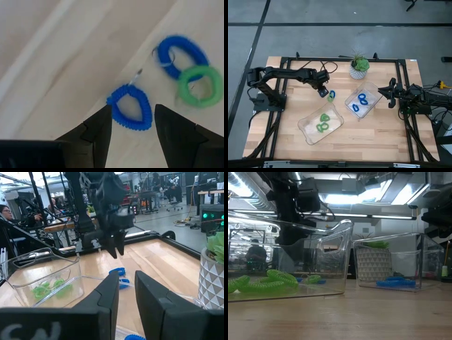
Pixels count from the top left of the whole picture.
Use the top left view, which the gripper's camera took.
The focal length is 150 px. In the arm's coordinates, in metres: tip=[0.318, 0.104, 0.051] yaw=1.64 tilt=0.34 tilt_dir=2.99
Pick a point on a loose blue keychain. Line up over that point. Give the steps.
Loose blue keychain: pixel (129, 106)
Spot straight below the gripper: (121, 102)
Gap right in the image ~ 0.009 m
Gap up in the image ~ -0.005 m
Image right, in the arm's axes = (cos(yaw), sin(yaw)) = (cos(1.64), sin(1.64)) = (-0.069, 0.998)
Image up, in the arm's axes = (-sin(yaw), cos(yaw)) = (-0.998, -0.069)
Move = gap right * image right + gap up * image up = 0.009 * (-0.069, 0.998) + (-0.005) * (-0.998, -0.069) = (0.004, 0.009) m
New position = tip + move = (0.318, 0.104) + (0.004, 0.009) = (0.322, 0.113) m
Length of the move = sqrt(0.004**2 + 0.009**2) = 0.010 m
Lined up to begin with (within 0.02 m)? 0.010 < 0.02, so yes
